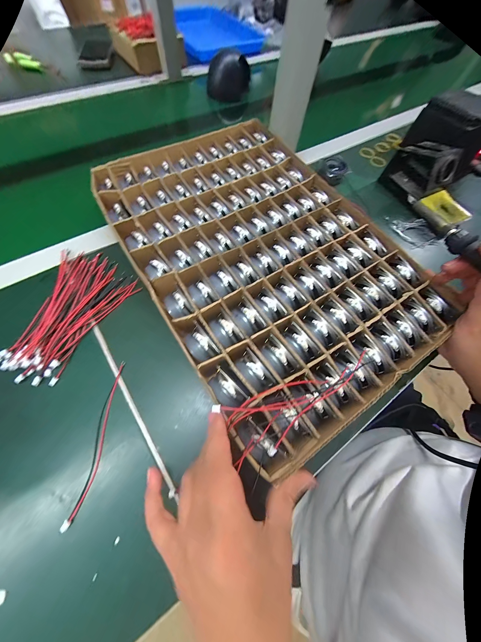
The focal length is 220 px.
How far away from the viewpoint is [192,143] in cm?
34.6

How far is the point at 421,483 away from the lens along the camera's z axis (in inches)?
8.82

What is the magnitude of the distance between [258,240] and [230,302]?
0.091 m

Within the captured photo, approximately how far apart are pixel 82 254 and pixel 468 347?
1.623ft

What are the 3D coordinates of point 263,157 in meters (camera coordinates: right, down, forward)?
(0.037, -0.262, 0.350)

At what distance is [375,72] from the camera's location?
660 mm

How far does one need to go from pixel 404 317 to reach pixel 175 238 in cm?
29.0

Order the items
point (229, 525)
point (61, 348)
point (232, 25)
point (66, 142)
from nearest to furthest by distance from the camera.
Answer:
point (229, 525), point (61, 348), point (232, 25), point (66, 142)

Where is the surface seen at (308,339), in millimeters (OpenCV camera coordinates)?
(73, 20, 233)

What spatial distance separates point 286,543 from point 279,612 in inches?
1.40

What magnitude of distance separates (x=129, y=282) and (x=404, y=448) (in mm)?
423

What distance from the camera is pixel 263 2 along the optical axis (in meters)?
0.811

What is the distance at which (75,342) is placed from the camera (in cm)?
26.2

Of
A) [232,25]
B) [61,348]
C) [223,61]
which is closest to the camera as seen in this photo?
[61,348]

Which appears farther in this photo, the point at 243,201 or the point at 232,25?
the point at 232,25

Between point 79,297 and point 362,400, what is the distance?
35.3 cm

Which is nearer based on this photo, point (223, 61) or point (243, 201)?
point (243, 201)

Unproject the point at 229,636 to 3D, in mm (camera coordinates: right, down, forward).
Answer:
(-7, 189, 131)

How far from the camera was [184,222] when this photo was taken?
0.289 m

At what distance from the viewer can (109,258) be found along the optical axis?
1.025 feet

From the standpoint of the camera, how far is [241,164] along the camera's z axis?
351 millimetres

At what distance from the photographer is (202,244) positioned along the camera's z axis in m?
0.276

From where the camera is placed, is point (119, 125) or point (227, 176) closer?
point (227, 176)
